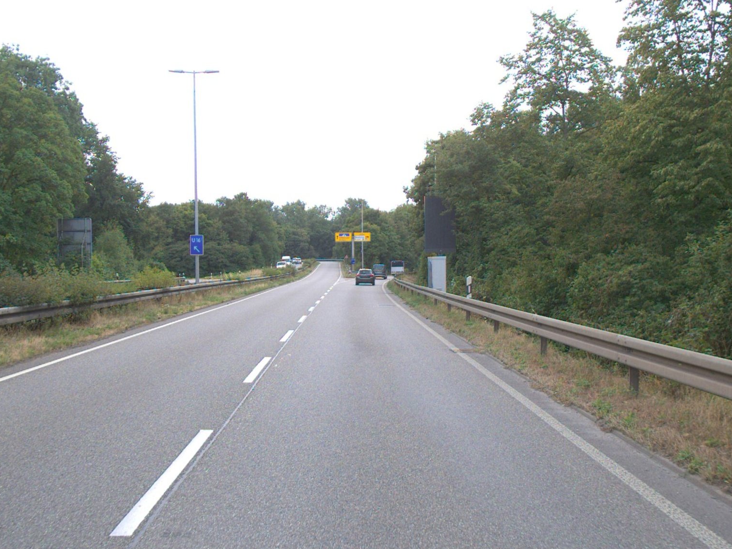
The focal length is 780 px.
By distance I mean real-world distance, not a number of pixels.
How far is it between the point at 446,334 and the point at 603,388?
366 inches

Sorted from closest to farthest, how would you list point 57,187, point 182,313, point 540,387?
point 540,387 < point 182,313 < point 57,187

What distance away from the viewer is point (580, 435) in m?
7.23

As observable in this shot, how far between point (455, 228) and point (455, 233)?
1.68m

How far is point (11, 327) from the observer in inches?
575

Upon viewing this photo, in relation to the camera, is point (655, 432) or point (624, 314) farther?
point (624, 314)

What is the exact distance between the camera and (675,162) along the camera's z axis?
78.9ft

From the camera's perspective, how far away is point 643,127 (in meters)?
25.6

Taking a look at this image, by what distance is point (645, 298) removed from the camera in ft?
69.1

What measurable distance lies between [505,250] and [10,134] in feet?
121

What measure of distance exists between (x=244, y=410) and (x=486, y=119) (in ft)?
105

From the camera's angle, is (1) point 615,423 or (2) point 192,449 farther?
(1) point 615,423

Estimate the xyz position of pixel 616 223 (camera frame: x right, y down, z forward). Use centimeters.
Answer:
(774, -151, 2399)

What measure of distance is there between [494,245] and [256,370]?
2379cm

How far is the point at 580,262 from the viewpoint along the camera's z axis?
24511 mm

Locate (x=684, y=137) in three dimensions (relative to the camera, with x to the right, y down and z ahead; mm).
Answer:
(10196, -4195, 24904)

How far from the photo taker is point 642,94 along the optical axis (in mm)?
25707

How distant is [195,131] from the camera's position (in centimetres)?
3642

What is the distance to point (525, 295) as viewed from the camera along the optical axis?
2609 cm

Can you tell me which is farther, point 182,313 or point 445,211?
point 445,211

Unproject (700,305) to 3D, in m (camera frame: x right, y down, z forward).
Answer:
(7.84, 0.70, 18.25)

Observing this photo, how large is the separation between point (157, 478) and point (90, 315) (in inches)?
560

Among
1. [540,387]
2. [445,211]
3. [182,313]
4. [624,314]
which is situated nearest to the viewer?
[540,387]
